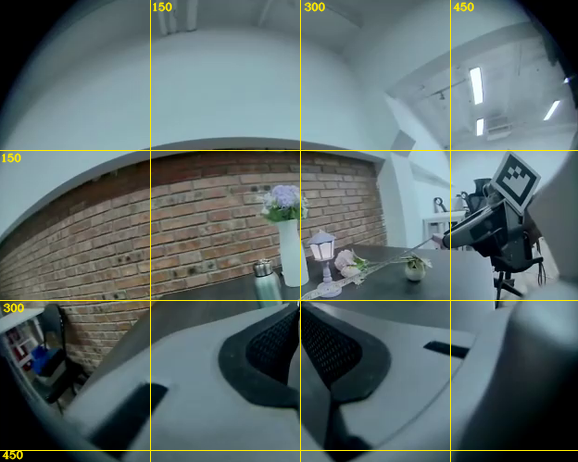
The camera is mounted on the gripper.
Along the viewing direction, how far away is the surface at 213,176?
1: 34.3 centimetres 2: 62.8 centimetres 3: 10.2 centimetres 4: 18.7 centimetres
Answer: 2
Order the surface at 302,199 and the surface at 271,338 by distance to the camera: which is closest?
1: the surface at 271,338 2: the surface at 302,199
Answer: 1
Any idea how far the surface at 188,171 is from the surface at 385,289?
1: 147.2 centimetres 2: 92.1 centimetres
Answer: 2
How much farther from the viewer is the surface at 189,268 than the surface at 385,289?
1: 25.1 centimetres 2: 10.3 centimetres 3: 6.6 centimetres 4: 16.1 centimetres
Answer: 1
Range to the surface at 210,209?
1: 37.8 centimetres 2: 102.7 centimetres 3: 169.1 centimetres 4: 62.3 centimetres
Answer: 4
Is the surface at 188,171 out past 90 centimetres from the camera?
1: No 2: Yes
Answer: 1
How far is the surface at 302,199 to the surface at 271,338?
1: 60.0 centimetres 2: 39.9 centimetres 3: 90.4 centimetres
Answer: 2
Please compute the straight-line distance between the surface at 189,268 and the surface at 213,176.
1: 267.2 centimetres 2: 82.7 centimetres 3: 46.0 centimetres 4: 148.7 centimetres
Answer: 3
